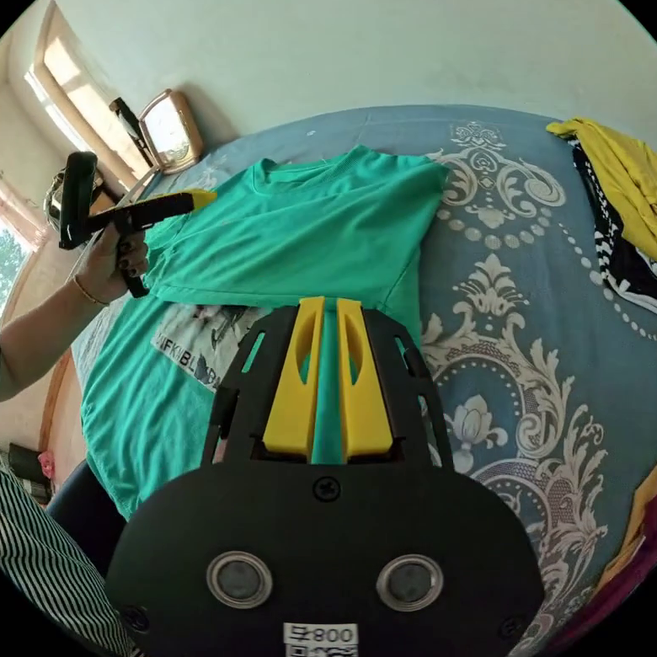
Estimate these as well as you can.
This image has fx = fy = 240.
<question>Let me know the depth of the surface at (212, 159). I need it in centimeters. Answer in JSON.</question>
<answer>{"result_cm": 85.5}</answer>
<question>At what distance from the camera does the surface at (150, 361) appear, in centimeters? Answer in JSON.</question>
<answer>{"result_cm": 40.9}</answer>
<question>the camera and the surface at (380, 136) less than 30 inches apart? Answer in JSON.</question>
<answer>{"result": true}</answer>
